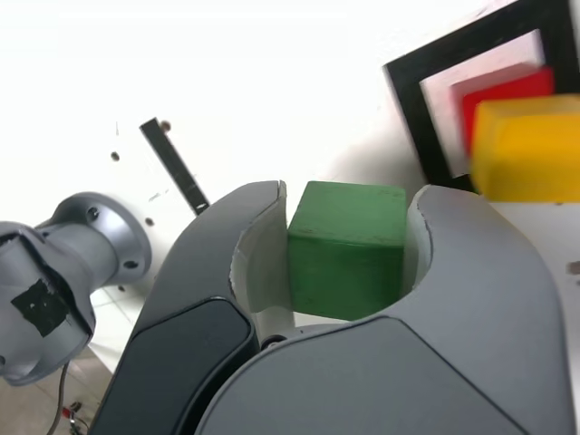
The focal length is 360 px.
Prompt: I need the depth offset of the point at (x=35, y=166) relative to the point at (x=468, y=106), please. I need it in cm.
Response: The front-to-back separation from the point at (x=468, y=106) back to the point at (x=35, y=166) is 15.9 cm.

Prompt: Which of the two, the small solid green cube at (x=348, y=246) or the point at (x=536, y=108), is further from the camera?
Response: Between the small solid green cube at (x=348, y=246) and the point at (x=536, y=108), the more distant from the lens is the point at (x=536, y=108).

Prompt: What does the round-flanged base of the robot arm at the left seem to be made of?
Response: Metal

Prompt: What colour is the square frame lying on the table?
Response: Black

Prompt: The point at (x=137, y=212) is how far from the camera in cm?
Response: The point at (x=137, y=212) sits 33.5 cm from the camera.

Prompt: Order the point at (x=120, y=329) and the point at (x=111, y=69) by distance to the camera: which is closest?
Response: From the camera's viewpoint, the closer of the point at (x=120, y=329) and the point at (x=111, y=69) is the point at (x=111, y=69).

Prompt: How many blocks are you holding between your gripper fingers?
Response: You are holding one block.

